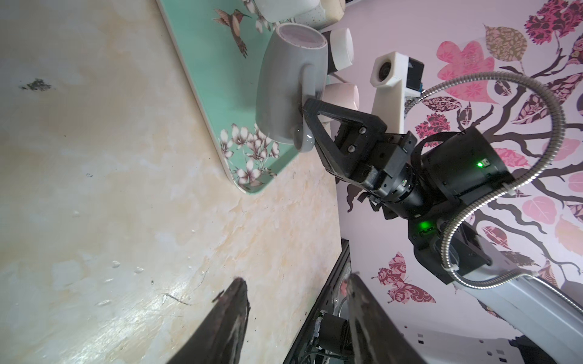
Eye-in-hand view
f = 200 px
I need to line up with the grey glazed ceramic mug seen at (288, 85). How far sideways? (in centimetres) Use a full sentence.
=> The lateral offset of the grey glazed ceramic mug seen at (288, 85) from the gripper fingertips is 0.3cm left.
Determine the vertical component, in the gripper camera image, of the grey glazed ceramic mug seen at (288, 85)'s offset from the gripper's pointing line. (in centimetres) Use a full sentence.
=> In the gripper frame, the vertical correction needed to align with the grey glazed ceramic mug seen at (288, 85) is 7.0cm up.
